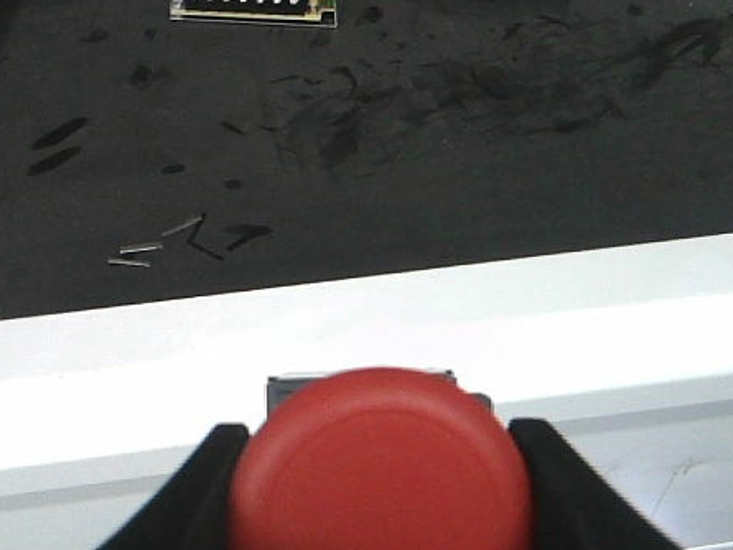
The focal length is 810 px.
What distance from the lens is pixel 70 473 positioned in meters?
0.287

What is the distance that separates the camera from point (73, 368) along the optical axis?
296mm

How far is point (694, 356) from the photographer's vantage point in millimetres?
289

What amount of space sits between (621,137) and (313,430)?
0.330 metres

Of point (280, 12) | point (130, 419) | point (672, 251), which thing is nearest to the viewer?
point (130, 419)

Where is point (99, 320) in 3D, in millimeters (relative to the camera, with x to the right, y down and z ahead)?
(-100, 17, 308)

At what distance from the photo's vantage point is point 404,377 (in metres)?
0.100

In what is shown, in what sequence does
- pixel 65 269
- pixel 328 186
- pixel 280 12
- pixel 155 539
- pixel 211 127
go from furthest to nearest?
pixel 280 12
pixel 211 127
pixel 328 186
pixel 65 269
pixel 155 539

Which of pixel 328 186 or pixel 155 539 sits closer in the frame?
pixel 155 539

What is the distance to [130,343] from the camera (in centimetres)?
30.1

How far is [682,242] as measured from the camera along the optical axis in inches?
12.43

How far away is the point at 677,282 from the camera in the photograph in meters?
0.304

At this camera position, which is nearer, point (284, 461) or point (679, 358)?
point (284, 461)

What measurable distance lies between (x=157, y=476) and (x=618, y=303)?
179mm

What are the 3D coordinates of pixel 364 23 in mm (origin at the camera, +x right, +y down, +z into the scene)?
(-1, -142, 458)

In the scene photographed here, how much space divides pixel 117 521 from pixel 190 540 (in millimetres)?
256

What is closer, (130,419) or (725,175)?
(130,419)

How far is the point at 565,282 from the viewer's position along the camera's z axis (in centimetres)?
30.7

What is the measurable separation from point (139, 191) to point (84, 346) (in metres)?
0.101

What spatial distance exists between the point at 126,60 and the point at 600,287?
28.7cm

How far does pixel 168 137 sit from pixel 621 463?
0.259 metres

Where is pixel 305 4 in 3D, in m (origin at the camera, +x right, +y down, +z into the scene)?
(-0.034, -0.150, 0.452)

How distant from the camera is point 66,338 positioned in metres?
0.303
